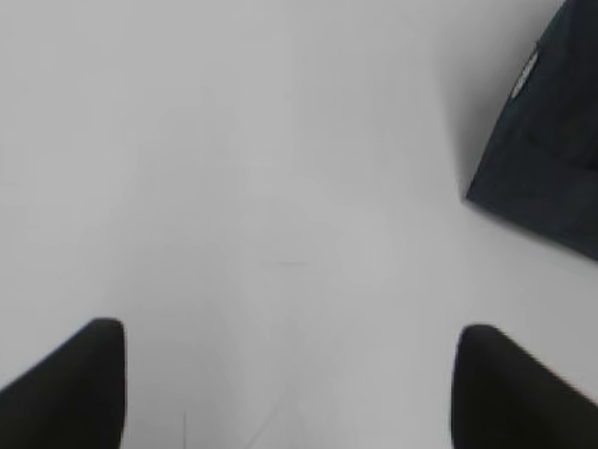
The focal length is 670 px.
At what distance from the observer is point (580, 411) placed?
0.092 meters

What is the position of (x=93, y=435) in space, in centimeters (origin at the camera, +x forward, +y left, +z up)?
(10.2, 3.0, -3.1)

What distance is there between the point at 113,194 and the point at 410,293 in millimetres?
205

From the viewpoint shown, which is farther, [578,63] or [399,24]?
[399,24]

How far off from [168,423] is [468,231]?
0.705ft

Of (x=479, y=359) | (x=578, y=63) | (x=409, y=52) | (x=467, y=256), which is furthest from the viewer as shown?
(x=409, y=52)

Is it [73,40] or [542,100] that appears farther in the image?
[73,40]

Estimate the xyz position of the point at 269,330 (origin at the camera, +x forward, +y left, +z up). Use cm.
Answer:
(39.0, 1.7, -6.0)

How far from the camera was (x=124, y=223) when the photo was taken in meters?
0.436

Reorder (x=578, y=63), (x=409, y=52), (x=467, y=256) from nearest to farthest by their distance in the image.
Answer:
(x=578, y=63) < (x=467, y=256) < (x=409, y=52)

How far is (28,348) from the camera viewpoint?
1.255 ft

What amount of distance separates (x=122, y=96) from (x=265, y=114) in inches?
4.43

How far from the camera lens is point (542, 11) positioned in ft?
1.889

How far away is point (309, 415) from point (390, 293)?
0.290ft

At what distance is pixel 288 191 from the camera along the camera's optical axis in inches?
17.83

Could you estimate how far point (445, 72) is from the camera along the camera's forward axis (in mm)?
528

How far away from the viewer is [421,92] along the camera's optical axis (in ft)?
1.685

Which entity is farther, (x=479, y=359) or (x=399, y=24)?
(x=399, y=24)

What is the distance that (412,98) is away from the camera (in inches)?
20.04

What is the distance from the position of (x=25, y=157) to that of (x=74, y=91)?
73 millimetres

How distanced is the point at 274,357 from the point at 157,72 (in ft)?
0.870

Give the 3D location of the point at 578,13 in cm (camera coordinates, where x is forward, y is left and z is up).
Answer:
(32.0, -13.2, 10.0)

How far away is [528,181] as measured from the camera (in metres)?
0.390
